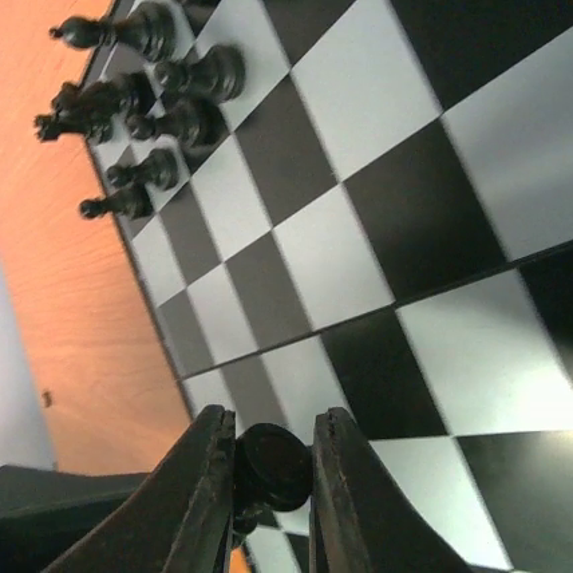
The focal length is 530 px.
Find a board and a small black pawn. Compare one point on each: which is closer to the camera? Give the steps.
Board: at (431, 234), depth ≈ 11.2 cm
Small black pawn: at (214, 78), depth ≈ 14.3 cm
Depths: 11.2 < 14.3
Answer: board
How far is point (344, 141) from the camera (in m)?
0.124
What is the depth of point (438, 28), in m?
0.099
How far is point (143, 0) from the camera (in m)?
0.166
